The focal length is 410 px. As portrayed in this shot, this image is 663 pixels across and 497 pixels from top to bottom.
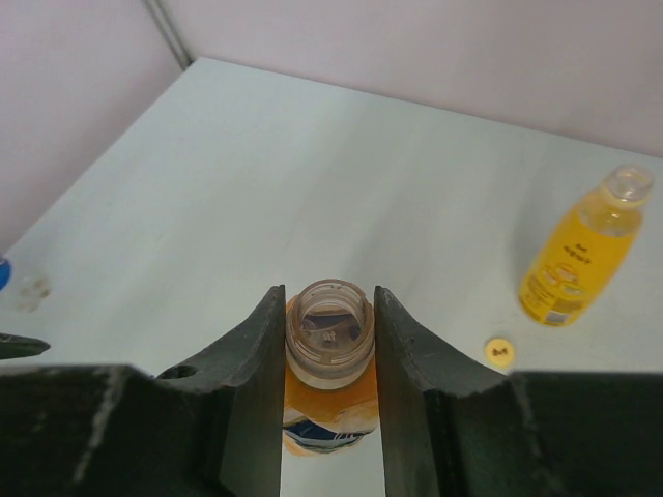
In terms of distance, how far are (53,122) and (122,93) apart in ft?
0.48

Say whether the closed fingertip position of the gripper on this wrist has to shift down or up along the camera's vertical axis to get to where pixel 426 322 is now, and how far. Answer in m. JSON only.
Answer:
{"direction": "down", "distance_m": 0.067}

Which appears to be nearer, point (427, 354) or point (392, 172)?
point (427, 354)

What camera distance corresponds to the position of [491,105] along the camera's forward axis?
0.60 m

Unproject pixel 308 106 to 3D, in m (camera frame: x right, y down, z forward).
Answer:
(-0.049, -0.256, 0.712)

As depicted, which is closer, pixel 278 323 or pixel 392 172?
pixel 278 323

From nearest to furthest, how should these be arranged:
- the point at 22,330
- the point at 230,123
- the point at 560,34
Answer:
the point at 560,34, the point at 22,330, the point at 230,123

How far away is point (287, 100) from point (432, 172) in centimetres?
31.2

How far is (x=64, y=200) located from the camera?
0.71 meters

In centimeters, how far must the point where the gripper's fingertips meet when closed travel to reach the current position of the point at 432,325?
35.0

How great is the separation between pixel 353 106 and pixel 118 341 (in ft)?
1.68

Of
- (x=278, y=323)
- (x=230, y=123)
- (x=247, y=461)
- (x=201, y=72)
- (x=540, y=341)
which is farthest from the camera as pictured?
(x=201, y=72)

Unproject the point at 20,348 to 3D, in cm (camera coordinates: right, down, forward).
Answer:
(-18.5, 5.7, 23.5)

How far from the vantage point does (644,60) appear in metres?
0.46

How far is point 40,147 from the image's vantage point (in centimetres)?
71.0

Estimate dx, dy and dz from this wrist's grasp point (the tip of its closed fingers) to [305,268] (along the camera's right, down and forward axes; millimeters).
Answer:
(-40, 7, 395)

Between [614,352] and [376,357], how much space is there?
40.1 centimetres

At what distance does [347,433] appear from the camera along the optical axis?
0.535ft

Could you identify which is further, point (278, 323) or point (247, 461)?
point (278, 323)

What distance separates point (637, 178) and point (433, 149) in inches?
13.80

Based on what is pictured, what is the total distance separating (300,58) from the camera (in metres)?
0.72

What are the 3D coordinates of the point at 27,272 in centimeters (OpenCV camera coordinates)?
(-48.9, 3.4, 63.4)

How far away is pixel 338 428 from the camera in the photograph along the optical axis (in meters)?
0.16

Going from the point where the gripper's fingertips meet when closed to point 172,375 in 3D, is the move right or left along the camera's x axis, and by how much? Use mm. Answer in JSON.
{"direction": "left", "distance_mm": 29}

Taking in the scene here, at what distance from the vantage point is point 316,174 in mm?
628

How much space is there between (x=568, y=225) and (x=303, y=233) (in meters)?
0.34

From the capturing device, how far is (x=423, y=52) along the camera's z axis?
23.13 inches
